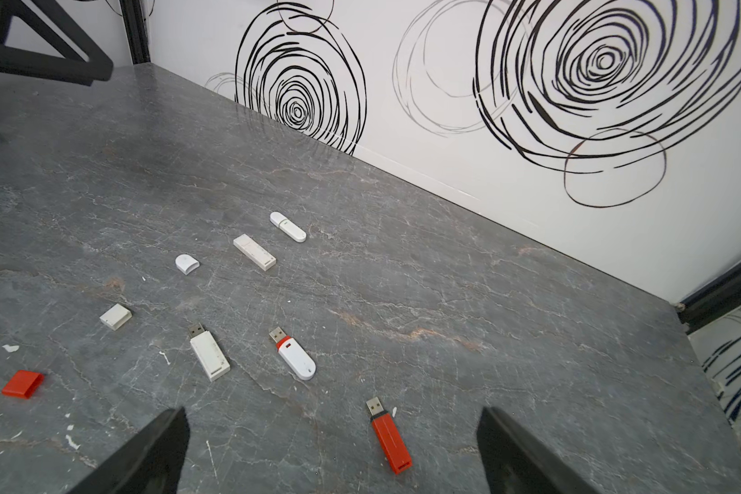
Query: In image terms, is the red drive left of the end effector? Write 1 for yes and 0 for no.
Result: 0
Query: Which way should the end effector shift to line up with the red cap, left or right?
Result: Left.
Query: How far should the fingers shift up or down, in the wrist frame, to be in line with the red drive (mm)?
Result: 151 mm down.
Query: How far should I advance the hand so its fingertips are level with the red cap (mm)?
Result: 93 mm.
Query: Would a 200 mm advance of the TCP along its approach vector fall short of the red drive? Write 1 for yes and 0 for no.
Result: 0
